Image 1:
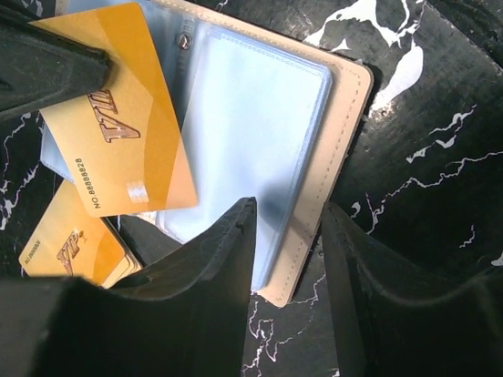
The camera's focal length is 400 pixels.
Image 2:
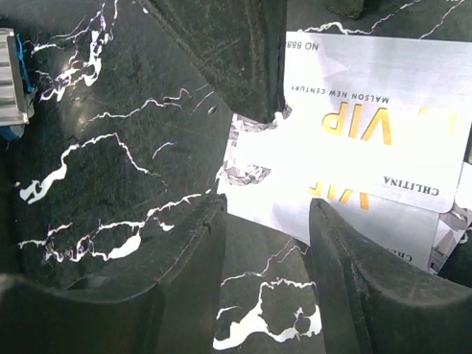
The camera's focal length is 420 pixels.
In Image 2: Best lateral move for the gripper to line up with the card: right.
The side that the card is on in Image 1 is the left.
